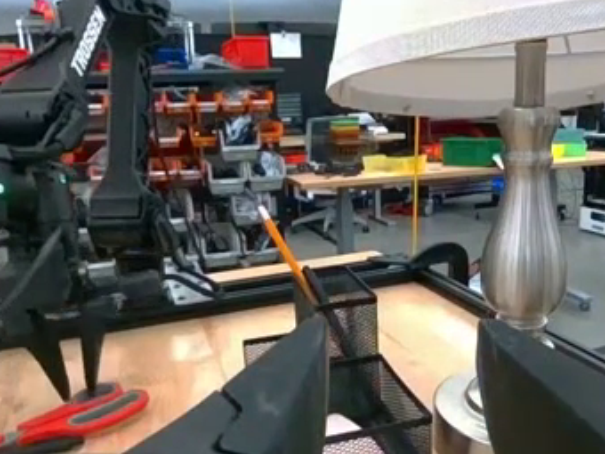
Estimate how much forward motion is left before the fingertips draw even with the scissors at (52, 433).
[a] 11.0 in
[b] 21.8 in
a
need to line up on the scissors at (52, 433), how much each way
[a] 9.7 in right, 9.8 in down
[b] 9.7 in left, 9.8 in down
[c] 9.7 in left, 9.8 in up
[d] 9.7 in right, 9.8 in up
b
